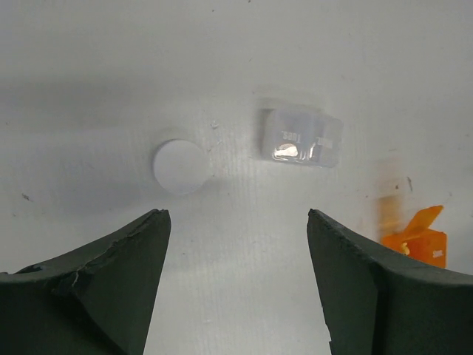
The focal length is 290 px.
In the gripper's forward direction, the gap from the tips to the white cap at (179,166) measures 6.3 centimetres.
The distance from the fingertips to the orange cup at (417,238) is 20.6 centimetres.
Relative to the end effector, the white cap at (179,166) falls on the left.
